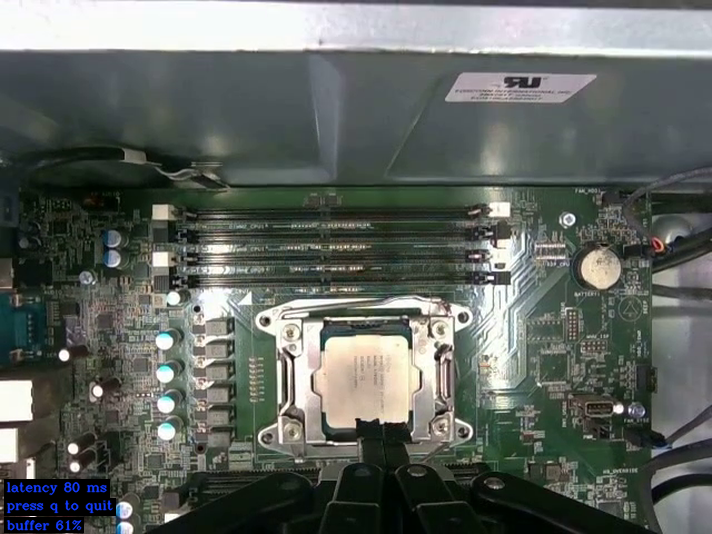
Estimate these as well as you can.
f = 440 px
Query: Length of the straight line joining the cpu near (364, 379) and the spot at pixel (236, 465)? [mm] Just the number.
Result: 75
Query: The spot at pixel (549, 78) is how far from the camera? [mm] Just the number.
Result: 97
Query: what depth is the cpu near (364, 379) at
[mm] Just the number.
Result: 205
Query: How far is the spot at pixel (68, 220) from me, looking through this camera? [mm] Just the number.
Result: 206
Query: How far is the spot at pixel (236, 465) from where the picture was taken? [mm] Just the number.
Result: 211
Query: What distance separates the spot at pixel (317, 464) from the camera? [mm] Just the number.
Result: 212
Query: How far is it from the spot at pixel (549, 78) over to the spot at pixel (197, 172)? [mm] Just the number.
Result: 146
